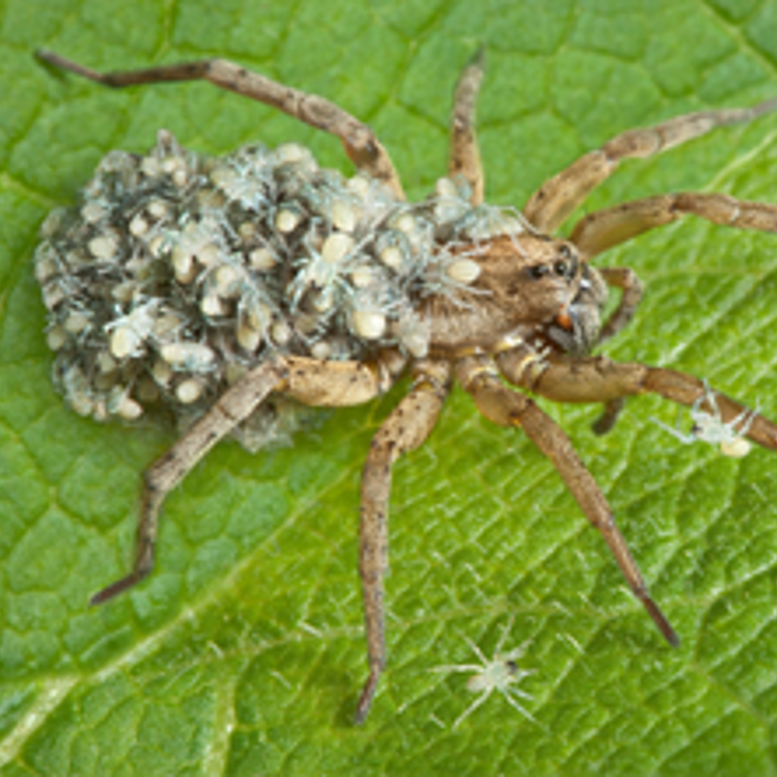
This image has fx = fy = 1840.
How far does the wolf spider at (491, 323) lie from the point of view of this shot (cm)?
4.7
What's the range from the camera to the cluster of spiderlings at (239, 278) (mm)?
44
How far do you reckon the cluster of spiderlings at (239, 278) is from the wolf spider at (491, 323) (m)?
0.007
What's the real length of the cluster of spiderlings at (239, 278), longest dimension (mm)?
12
